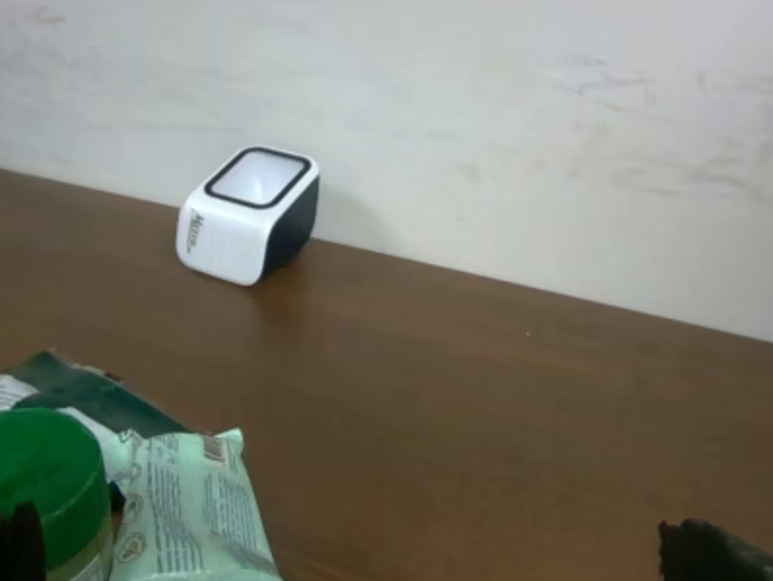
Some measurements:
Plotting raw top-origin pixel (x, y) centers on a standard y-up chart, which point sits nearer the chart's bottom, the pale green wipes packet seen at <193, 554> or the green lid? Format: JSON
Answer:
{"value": "the green lid"}
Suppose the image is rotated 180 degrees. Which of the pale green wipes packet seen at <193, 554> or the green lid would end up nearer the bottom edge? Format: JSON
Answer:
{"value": "the green lid"}
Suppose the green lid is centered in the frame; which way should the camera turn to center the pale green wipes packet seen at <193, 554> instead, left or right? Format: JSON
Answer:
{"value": "right"}
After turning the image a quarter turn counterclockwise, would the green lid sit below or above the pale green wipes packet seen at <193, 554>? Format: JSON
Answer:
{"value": "below"}
